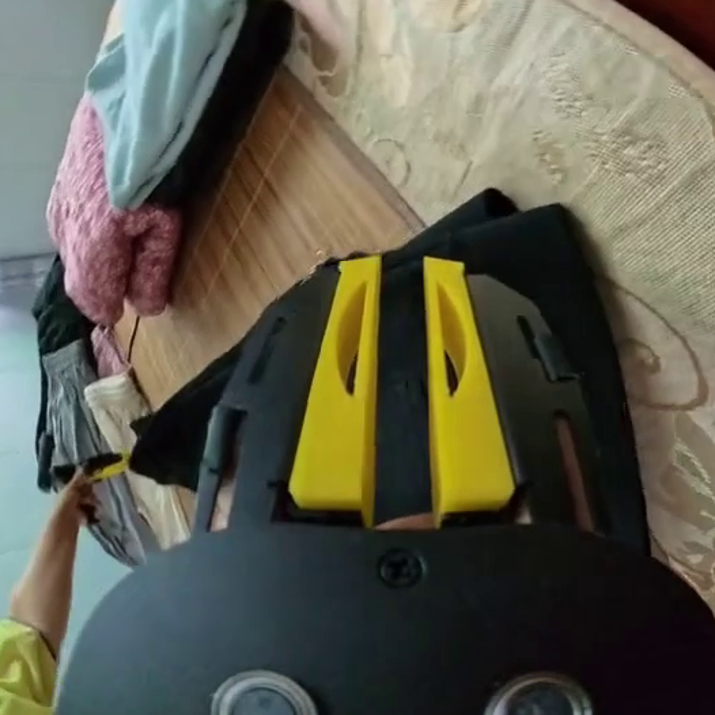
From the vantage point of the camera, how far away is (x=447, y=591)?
4.9 centimetres

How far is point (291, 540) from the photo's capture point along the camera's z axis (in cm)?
5.6

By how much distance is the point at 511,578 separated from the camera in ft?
0.158

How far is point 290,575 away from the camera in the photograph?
52 mm

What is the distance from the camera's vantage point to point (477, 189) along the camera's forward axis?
0.211 metres

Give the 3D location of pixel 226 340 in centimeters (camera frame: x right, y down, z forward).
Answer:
(-20.4, -2.2, 57.8)

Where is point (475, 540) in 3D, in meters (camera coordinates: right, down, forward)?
(0.017, 0.028, 0.053)

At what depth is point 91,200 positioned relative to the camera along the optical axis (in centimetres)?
46.6

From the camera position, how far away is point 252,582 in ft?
0.170

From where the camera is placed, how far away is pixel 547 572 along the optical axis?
0.048 meters

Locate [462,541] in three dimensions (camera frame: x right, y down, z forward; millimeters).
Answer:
(15, 28, 53)

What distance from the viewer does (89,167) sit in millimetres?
465
